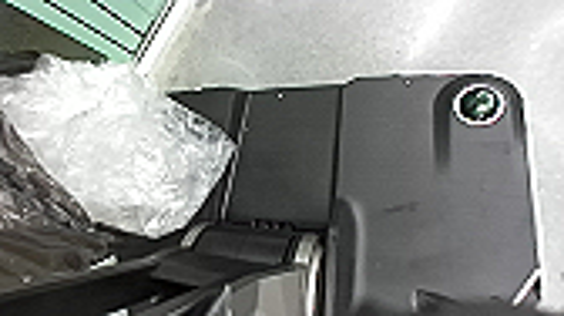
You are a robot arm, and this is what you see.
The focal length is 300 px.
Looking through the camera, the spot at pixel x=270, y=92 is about 55.8 centimetres away.
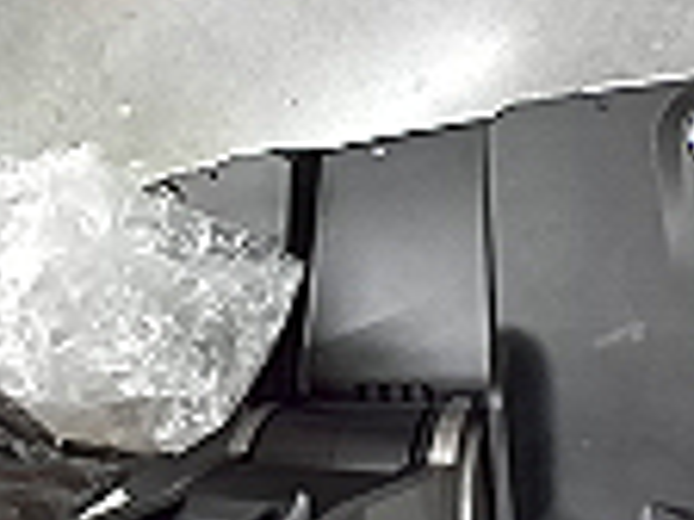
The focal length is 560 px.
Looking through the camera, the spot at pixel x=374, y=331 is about 50.0 centimetres away.
